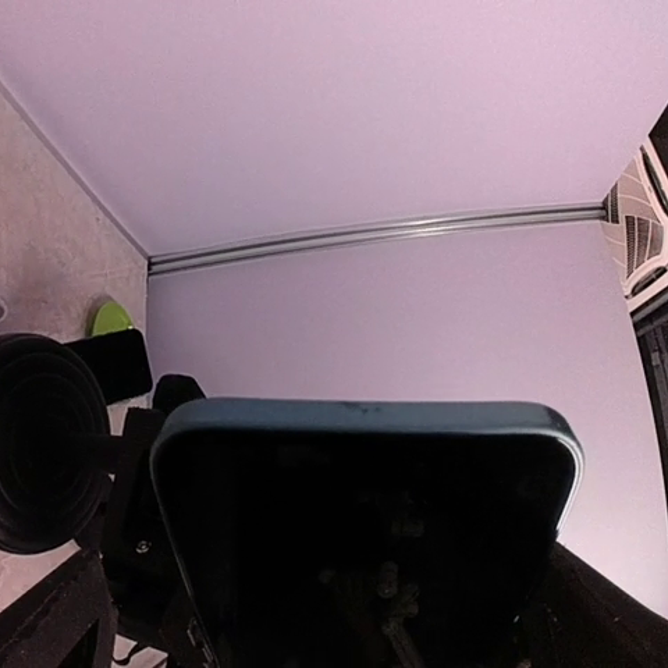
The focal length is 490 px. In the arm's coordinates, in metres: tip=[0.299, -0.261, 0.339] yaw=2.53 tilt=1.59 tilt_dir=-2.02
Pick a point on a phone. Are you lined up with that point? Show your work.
Phone: at (358, 536)
Where the gripper would land if lowered straight down: left of the picture
Error right in the picture ≈ -0.021 m (as if seen from straight overhead; perspective puts the point's pixel right of the landing spot)
Error up in the picture ≈ -0.012 m
Picture right, in the arm's axes = (cos(yaw), sin(yaw)) = (cos(2.53), sin(2.53)) = (-0.819, 0.574)
Picture up, in the arm's axes = (-sin(yaw), cos(yaw)) = (-0.574, -0.819)
Move = error right × picture right + error up × picture up = -0.021 × (-0.819, 0.574) + (-0.012) × (-0.574, -0.819) = (0.024, -0.002) m
New position = tip + move = (0.299, -0.261) + (0.024, -0.002) = (0.323, -0.263) m
Length of the move = √(0.024² + (-0.002)²) = 0.024 m
Lined up (within 0.02 m)? 0.024 ≥ 0.02, so no
